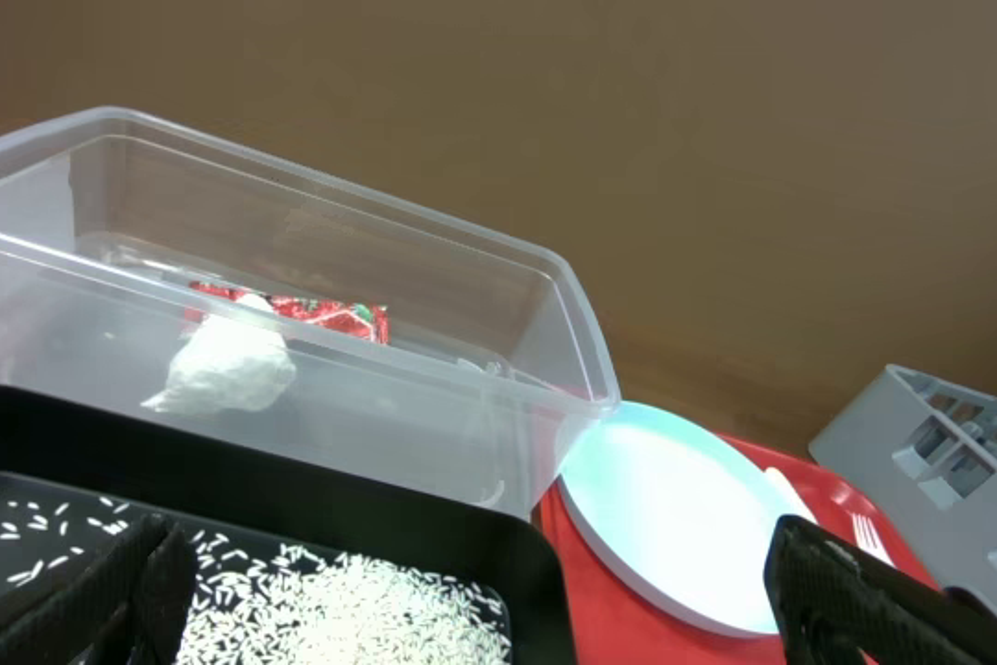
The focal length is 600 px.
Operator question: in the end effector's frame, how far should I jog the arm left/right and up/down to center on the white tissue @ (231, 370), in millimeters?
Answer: Left 107 mm, down 55 mm.
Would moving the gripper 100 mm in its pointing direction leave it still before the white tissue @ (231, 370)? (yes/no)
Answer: Yes.
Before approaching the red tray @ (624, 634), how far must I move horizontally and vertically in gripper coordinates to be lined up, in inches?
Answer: Right 2.9 in, down 7.7 in.
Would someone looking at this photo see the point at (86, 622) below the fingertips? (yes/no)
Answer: Yes.
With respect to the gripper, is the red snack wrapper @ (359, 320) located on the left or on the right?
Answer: Left.
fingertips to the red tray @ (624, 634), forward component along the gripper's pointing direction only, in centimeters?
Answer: 13.3 cm.
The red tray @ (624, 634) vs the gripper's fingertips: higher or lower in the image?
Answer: Lower.
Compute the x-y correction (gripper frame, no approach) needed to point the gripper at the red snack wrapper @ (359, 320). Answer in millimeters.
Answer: Left 86 mm, down 103 mm.
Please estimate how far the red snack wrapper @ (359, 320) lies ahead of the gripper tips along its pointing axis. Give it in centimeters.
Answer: 30.9 cm.
